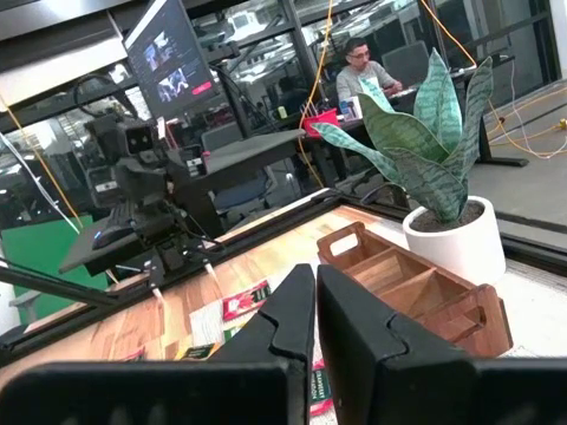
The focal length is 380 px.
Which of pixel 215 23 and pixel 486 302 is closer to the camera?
pixel 486 302

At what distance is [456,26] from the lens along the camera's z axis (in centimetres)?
429.6

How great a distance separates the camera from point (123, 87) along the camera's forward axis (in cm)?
353.7

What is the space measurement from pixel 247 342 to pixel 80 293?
75.1 centimetres

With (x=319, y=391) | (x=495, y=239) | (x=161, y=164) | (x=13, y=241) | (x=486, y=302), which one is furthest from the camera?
(x=13, y=241)

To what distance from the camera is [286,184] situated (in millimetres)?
3615

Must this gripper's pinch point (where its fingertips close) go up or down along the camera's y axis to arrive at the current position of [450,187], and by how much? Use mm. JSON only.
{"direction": "up", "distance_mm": 44}

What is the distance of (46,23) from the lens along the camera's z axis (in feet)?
10.952

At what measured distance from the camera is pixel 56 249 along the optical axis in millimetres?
3453

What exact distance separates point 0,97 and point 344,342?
416.9 cm

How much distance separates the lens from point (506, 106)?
442.0 cm

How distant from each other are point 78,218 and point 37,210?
0.463 metres

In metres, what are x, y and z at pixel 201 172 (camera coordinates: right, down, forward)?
(-0.140, -0.067, 0.650)

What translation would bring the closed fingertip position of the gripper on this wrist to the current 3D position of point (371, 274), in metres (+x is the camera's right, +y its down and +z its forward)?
(0.091, 0.053, 0.331)

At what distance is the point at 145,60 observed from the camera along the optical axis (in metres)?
1.359

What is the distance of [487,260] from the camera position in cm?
38.4

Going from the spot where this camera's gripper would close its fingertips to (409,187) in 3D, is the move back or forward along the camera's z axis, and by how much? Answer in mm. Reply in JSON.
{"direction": "forward", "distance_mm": 267}

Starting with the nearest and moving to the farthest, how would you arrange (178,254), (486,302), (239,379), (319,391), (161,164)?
(239,379)
(486,302)
(319,391)
(161,164)
(178,254)

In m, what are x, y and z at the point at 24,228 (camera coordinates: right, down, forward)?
(-2.320, 0.143, 3.384)

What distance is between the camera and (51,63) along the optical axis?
133.56 inches

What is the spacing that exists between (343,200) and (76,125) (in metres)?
3.382

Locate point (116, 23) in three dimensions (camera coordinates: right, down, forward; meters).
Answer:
(-1.535, -1.740, 3.482)

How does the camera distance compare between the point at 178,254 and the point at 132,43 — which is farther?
the point at 132,43

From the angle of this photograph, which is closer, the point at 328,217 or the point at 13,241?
the point at 328,217

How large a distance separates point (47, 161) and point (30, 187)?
286mm

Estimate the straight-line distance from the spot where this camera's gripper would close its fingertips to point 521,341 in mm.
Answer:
290

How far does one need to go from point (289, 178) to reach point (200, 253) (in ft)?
9.364
